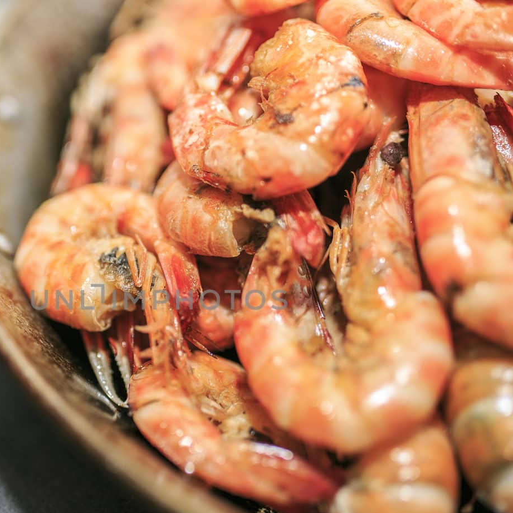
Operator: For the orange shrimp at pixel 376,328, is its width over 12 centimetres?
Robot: no
